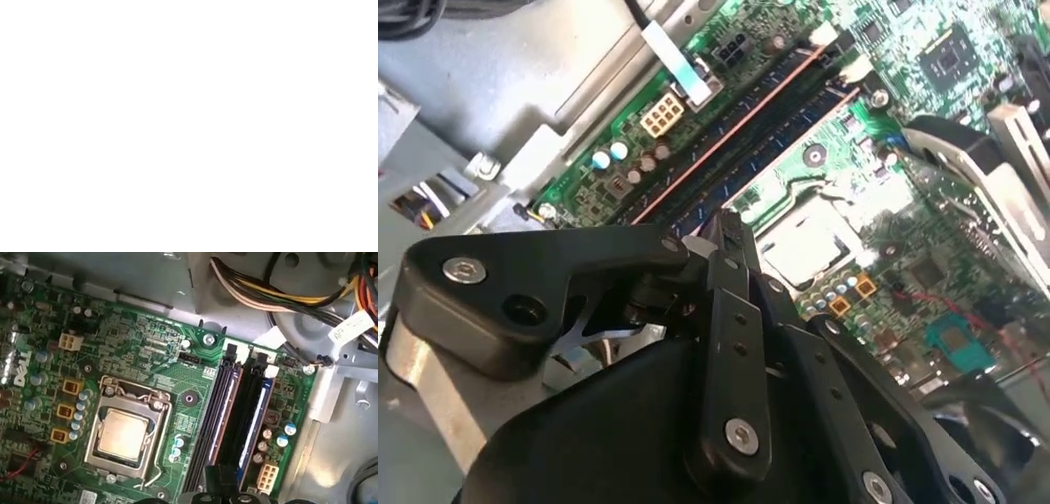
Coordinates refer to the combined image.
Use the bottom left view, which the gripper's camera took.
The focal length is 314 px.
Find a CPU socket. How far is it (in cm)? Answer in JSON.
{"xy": [126, 433], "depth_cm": 22.1}
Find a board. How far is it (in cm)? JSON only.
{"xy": [34, 346], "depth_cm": 22.2}
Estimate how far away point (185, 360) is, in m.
0.21
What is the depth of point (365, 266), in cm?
15.1
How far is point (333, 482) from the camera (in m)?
0.24
